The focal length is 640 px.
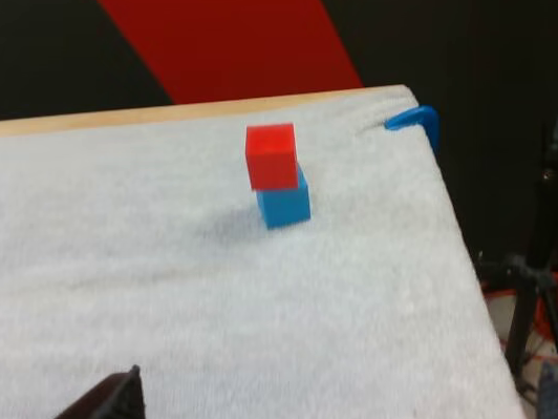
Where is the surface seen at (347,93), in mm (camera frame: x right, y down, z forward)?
(74, -124, 690)

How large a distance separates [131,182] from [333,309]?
24.3 centimetres

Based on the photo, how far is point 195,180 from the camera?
599 millimetres

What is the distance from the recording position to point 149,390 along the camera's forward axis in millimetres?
432

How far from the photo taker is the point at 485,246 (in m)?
1.277

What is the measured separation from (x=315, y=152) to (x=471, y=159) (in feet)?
1.892

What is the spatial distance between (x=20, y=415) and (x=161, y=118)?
1.151ft

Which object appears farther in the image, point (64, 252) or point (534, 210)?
point (534, 210)

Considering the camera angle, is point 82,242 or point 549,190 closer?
point 82,242

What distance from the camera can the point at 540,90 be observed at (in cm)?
100.4

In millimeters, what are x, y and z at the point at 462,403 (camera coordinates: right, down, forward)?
(118, 125, 405)

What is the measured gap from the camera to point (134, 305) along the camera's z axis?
0.490 metres

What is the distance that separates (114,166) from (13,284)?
0.156m

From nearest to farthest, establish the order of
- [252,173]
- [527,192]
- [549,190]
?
[252,173], [549,190], [527,192]

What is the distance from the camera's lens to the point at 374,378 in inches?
16.69

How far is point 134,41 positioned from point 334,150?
0.465 meters

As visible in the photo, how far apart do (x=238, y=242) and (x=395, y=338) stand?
15.8 centimetres

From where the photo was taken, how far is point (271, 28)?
93.9 cm

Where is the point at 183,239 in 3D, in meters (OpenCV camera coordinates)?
(-0.081, 0.026, 0.540)

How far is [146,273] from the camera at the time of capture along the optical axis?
51.4 cm

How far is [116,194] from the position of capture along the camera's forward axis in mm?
593

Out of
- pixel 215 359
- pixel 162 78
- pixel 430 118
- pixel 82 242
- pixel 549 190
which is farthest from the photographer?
pixel 162 78

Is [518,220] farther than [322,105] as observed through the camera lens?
Yes
